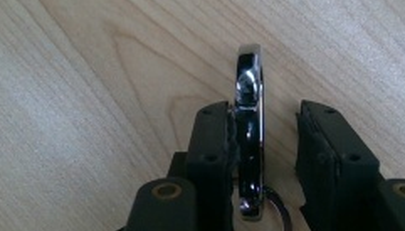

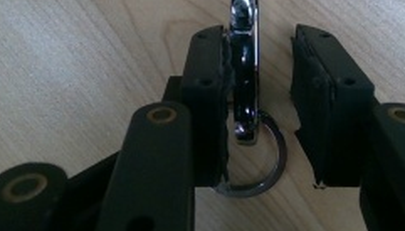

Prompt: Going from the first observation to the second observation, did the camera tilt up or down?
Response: down

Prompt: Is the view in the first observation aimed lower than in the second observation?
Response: no

